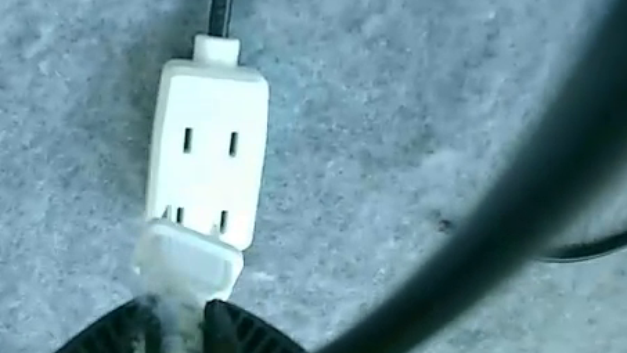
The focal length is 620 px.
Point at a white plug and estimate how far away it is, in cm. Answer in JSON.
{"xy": [209, 122], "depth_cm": 16.0}
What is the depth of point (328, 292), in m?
0.204
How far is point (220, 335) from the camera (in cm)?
11.6
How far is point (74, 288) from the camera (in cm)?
19.4
